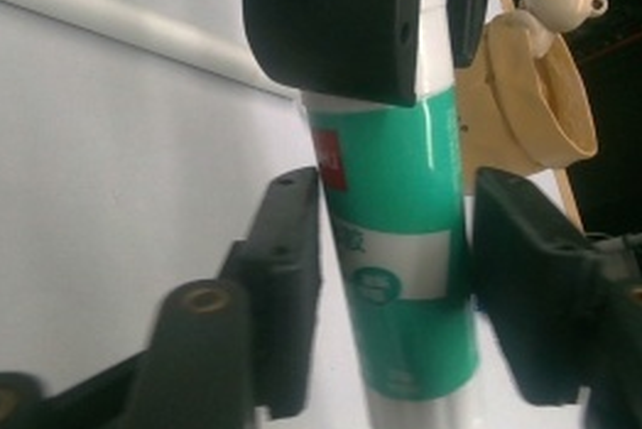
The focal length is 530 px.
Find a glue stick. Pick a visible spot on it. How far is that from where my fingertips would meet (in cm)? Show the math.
Where the fingertips would meet: at (383, 207), depth ≈ 11.2 cm
Glue stick: at (385, 145), depth ≈ 7.9 cm
Ahead = object depth − fingertip depth = 7.9 − 11.2 = -3.3 cm
Right of the fingertips ≈ -0.2 cm
Down from the fingertips ≈ -1.1 cm
Total distance = √(ahead² + right² + down²) = √((-3.3)² + (-0.2)² + (-1.1)²) = 3.5 cm
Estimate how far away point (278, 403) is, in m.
0.07
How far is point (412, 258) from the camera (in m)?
0.09
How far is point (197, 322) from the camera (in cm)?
6.1
